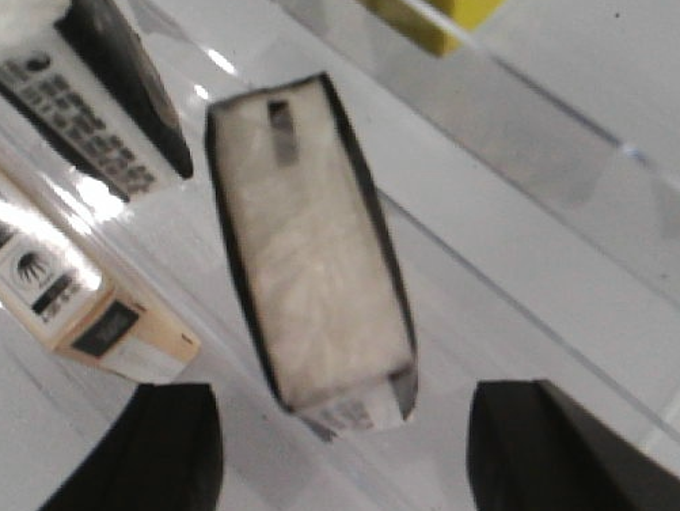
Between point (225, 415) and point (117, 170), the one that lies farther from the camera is point (225, 415).
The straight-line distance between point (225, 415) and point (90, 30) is 155 millimetres.
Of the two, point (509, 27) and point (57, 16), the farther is point (509, 27).
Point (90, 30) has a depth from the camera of 135 millimetres.
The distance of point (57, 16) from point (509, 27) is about 215 millimetres.
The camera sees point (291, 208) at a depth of 109 millimetres.
